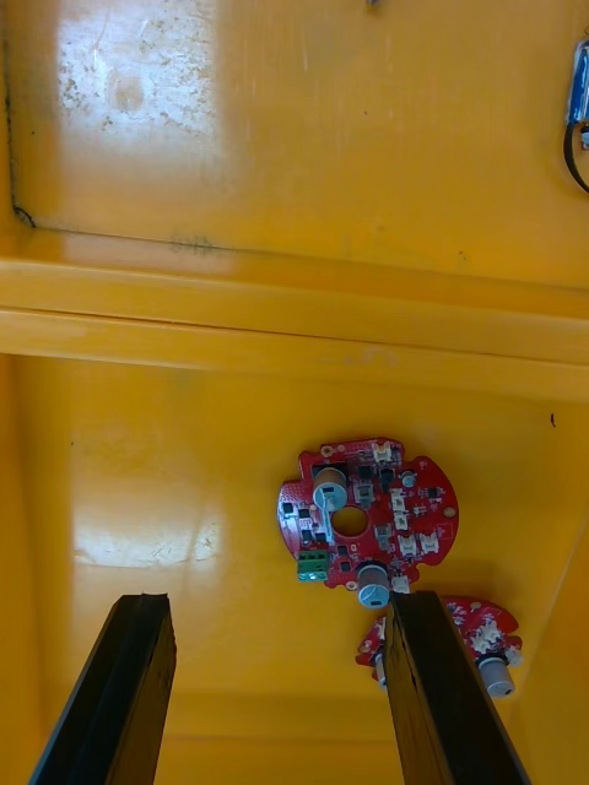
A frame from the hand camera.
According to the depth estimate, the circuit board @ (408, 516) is 24cm from the camera.
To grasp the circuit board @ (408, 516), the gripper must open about 9cm.
